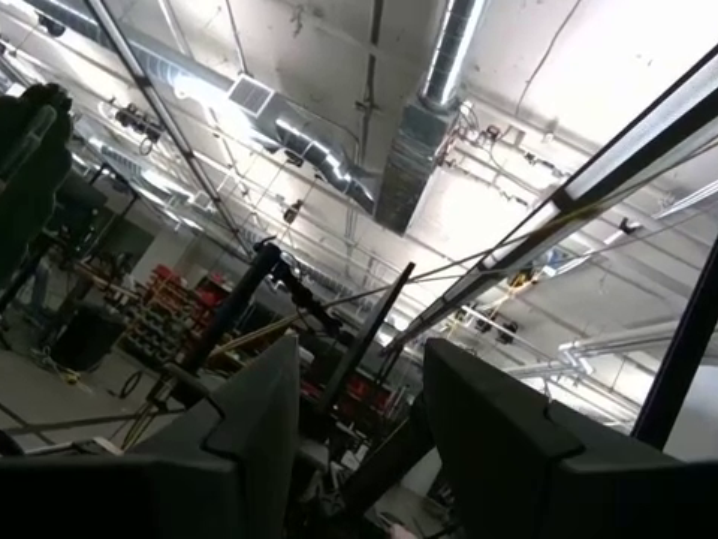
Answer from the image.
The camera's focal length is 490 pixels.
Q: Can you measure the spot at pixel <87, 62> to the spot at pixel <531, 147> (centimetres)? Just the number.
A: 387.5
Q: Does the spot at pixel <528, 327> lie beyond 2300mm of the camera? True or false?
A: True
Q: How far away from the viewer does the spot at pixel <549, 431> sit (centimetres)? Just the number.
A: 6.6
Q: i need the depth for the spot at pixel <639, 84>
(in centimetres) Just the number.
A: 215.4
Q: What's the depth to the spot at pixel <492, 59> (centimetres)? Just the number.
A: 239.7
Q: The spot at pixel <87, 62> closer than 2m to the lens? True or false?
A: False
